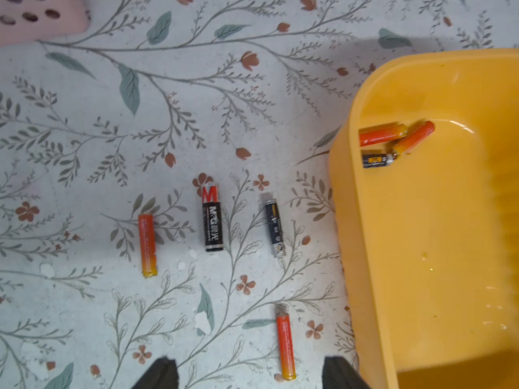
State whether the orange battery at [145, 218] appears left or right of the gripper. left
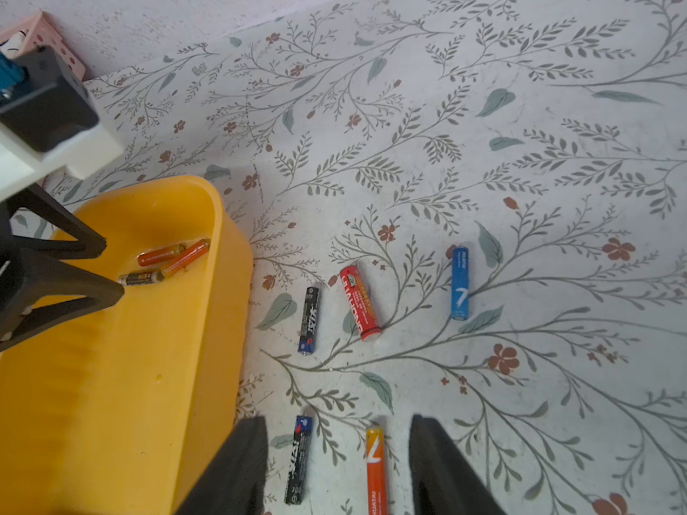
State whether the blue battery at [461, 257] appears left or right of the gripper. right
